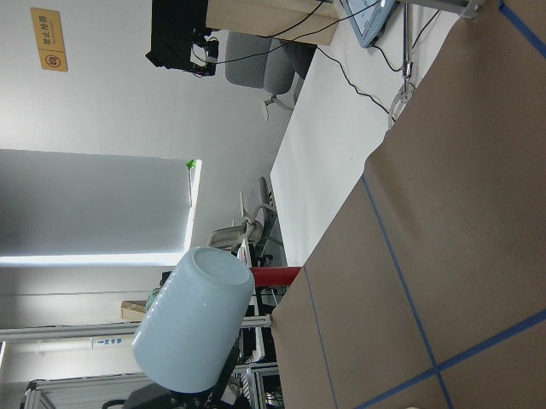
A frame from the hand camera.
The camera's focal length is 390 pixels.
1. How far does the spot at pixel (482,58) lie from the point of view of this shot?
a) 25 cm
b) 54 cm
b) 54 cm
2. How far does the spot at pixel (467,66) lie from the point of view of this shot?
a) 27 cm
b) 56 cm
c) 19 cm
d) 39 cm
b) 56 cm
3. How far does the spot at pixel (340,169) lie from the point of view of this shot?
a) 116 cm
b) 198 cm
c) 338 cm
a) 116 cm
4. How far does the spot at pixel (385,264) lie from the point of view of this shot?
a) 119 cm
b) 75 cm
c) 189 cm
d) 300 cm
b) 75 cm
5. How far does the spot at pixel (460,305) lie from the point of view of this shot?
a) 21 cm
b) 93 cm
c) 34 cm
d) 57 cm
d) 57 cm
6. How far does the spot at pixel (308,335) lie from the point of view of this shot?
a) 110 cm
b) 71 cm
a) 110 cm
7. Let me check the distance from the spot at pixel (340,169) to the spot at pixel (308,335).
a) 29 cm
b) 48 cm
b) 48 cm
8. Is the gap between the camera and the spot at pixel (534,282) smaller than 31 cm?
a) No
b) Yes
a) No
